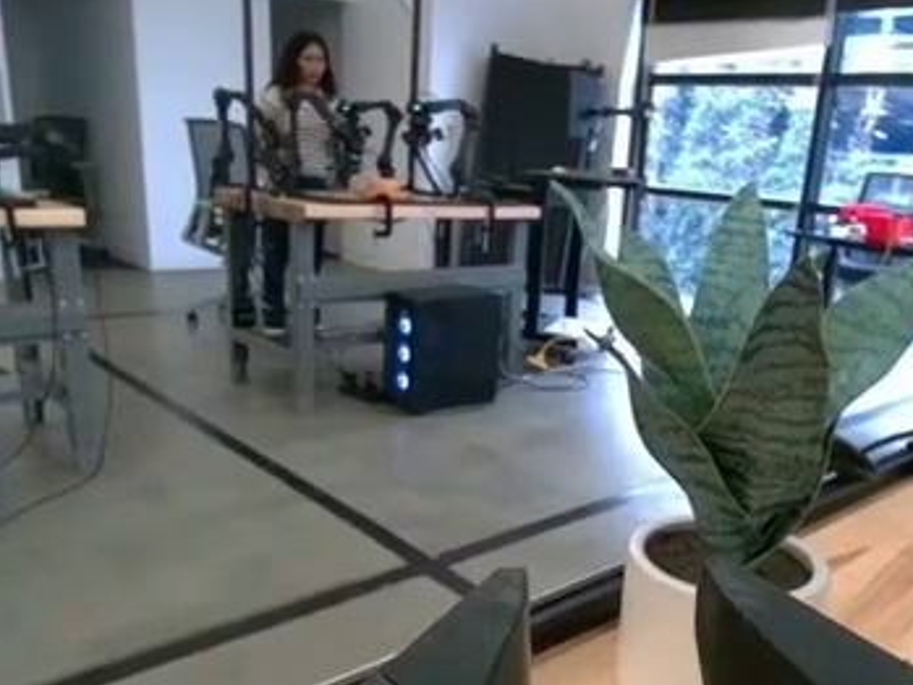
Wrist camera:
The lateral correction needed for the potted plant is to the right.
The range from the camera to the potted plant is 31.6 cm.
